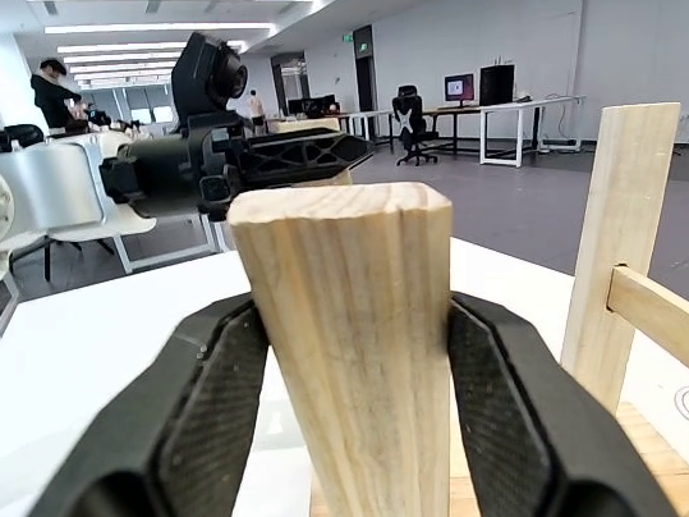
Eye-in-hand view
**I want to know how far the spot at <102, 201> is from the camera. A rough figure will do.**
Measured from the camera, the spot at <102, 201> is 23 centimeters away.

**What's nearer the camera in this picture, the spot at <5, 156> or the spot at <270, 292>?**
Looking at the spot at <5, 156> and the spot at <270, 292>, what sits nearer the lens is the spot at <270, 292>.

**does the spot at <228, 351> exceed 18 centimeters in distance from the camera**
No.

**what is distance of the spot at <372, 431> to the camera
A rough figure will do.**
Looking through the camera, the spot at <372, 431> is about 10 centimeters away.

